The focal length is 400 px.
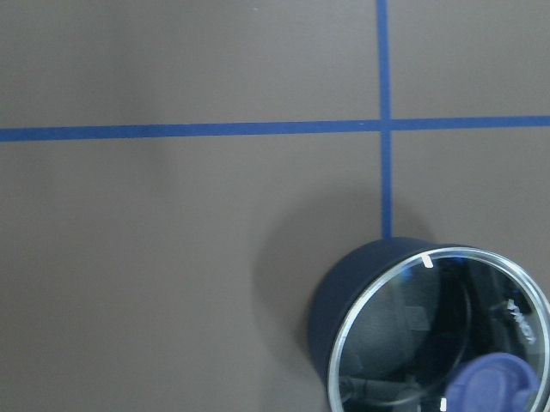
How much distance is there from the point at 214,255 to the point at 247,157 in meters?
0.088

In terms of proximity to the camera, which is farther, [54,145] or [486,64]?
[486,64]

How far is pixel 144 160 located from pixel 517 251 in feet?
1.162

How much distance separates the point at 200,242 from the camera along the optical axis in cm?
33.6

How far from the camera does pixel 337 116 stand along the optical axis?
1.136 ft

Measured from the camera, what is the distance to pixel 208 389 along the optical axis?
0.346m

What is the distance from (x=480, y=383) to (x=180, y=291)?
229mm

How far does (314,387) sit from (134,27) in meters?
0.342

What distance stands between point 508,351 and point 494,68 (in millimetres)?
249

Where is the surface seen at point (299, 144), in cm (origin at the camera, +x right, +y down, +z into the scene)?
(2.1, -5.4, 34.3)

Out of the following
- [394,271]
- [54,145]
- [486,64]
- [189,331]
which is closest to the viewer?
[394,271]

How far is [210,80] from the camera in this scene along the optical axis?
32.8 centimetres

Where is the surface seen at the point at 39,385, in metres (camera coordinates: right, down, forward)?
(-0.193, 0.146, 0.325)

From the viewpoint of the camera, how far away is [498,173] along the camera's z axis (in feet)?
1.227

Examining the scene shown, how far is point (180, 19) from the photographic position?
0.321m

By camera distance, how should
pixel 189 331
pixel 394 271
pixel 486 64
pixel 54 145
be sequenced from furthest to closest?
pixel 486 64, pixel 189 331, pixel 54 145, pixel 394 271

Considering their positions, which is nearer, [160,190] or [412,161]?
[160,190]

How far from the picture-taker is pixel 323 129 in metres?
0.345

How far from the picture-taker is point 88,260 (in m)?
0.323

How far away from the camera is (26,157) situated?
0.311 meters

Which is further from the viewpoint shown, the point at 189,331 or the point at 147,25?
the point at 189,331

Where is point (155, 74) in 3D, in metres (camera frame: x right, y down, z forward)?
(-0.096, -0.108, 0.321)

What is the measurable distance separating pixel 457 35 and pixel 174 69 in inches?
9.87
